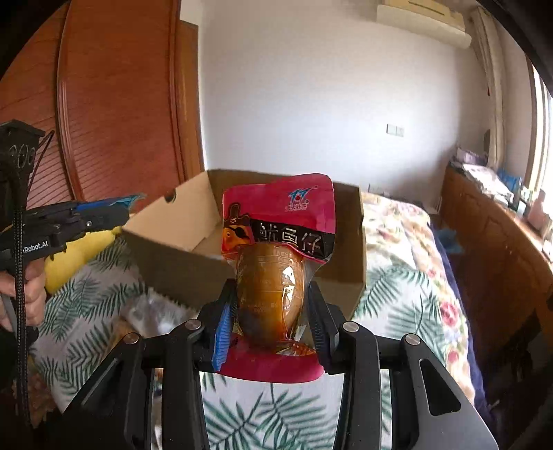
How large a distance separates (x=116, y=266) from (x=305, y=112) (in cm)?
186.7

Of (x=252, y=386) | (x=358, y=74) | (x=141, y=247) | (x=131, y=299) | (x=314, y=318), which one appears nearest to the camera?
(x=314, y=318)

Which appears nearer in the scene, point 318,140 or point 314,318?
point 314,318

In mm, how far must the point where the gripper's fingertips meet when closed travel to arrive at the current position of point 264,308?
40

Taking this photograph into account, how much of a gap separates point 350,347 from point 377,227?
3.294 feet

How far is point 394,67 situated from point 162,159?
1.941m

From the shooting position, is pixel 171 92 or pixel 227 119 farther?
pixel 227 119

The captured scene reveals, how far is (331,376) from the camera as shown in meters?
0.195

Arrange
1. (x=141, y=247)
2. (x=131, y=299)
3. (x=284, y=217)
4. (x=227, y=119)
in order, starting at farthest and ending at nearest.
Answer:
(x=227, y=119)
(x=131, y=299)
(x=141, y=247)
(x=284, y=217)

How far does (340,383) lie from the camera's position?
0.186 meters

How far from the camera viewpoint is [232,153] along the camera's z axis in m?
2.144

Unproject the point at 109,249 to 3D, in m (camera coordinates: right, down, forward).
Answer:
(-0.368, 0.045, 0.383)

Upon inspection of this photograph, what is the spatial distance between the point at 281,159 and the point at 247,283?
2054 mm

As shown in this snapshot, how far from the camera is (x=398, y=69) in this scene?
117.8 centimetres

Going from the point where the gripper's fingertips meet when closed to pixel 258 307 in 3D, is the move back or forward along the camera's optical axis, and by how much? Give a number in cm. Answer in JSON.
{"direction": "back", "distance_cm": 3.8}

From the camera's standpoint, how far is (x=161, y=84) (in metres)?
0.860

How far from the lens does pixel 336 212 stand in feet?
1.222

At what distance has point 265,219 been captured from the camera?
0.112 metres

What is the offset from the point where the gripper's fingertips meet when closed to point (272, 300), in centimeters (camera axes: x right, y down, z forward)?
(-0.1, -0.5, -3.9)

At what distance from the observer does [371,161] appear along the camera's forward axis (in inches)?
68.06

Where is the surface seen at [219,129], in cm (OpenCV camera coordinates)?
(-54.5, -105.5, 203.2)

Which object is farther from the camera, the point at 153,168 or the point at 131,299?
the point at 153,168

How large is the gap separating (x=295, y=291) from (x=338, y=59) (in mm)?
2012

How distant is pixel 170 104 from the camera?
97.7 centimetres

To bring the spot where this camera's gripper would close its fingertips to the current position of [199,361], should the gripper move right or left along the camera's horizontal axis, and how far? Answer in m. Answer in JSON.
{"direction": "left", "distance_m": 0.026}

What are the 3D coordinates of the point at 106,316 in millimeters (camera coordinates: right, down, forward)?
(-263, 139, 243)

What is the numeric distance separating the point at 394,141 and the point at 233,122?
1563 millimetres
